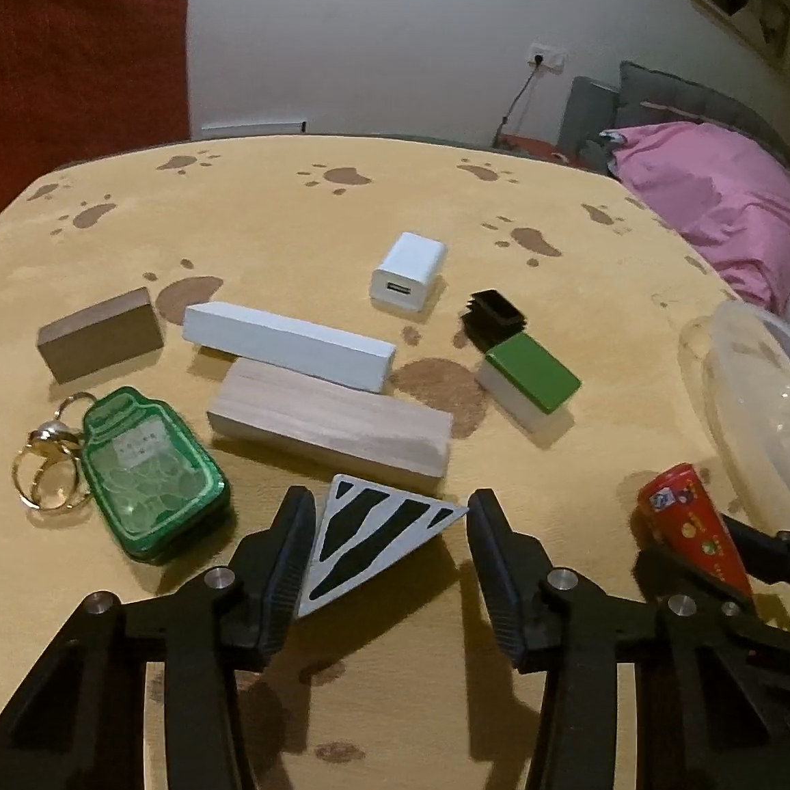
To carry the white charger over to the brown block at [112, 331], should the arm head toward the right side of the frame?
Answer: no
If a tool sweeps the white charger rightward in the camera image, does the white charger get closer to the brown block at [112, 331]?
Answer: no
